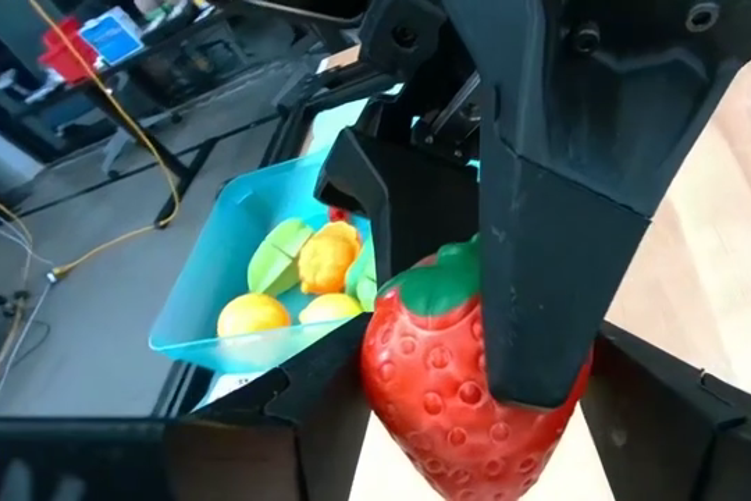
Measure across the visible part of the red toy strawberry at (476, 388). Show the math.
Physical size ≈ 4.5 cm
Endpoints: (384, 286), (546, 464)
Size in pixels = √((546 - 384)² + (464 - 286)²) = 241 px
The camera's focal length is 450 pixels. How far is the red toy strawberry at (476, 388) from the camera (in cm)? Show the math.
Depth = focal length × physical size / size in pixels = 450 × 4.5 / 241 = 8.4 cm
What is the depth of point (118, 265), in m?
2.42
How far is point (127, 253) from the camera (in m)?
2.46
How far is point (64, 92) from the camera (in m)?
2.00
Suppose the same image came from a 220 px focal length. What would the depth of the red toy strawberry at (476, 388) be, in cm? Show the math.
Depth = focal length × physical size / size in pixels = 220 × 4.5 / 241 = 4.1 cm
